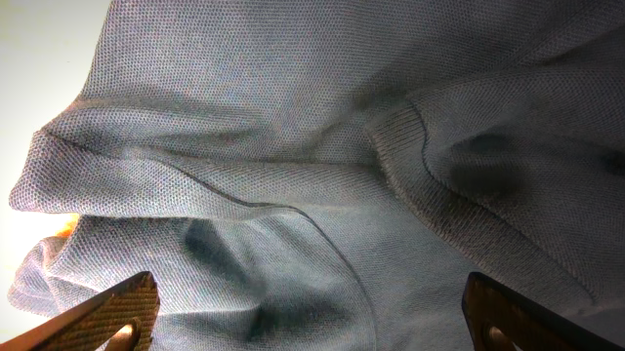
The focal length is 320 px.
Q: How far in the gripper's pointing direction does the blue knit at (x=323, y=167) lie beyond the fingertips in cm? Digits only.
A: 5.3
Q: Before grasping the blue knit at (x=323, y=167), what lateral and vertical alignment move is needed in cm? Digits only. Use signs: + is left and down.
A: -0.5, -1.6
